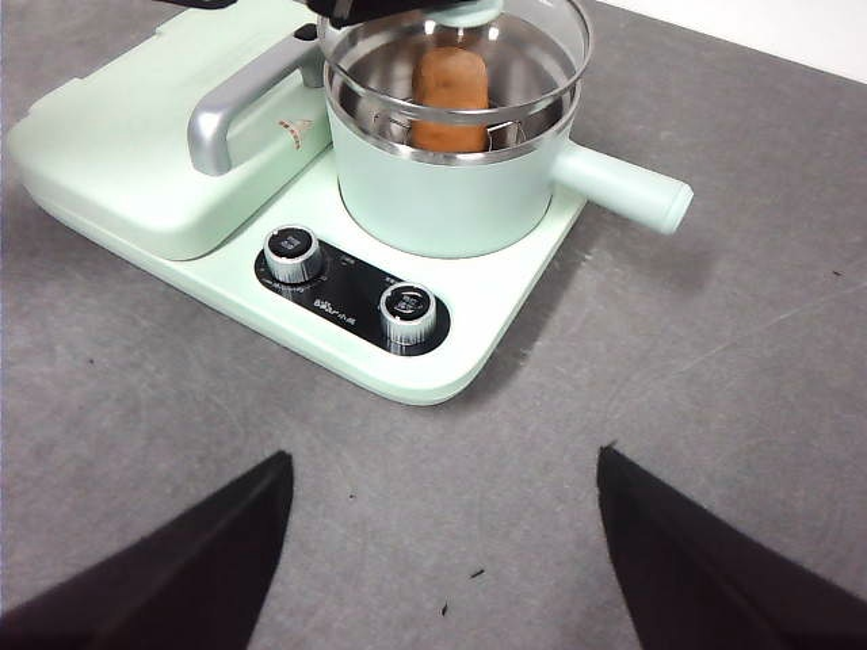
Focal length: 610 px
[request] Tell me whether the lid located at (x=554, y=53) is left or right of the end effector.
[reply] Right.
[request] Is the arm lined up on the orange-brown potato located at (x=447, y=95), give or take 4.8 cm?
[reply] Nope.
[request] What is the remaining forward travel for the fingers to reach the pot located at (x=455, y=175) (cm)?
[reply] ~24.5 cm.
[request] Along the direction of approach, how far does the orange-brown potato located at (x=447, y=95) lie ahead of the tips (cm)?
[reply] ~28.6 cm.
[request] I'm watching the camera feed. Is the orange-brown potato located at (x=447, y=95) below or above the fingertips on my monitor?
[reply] Above.
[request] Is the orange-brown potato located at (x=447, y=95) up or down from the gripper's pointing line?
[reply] Up.
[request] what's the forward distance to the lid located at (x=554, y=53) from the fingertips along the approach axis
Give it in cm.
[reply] ~31.9 cm.
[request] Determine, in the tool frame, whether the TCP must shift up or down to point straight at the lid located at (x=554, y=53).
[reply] Up.
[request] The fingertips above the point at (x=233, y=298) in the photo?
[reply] Nope.
